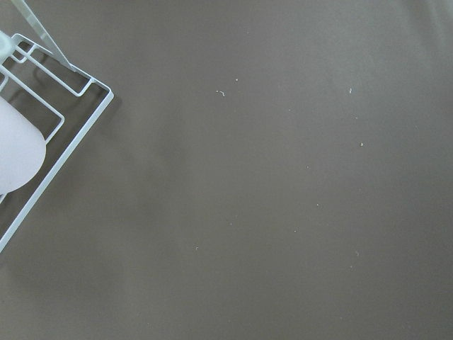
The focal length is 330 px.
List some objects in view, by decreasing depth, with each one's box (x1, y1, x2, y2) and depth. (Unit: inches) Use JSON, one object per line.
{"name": "white wire rack", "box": [0, 34, 114, 253], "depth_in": 15.2}
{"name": "white cup", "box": [0, 97, 46, 194], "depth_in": 10.3}

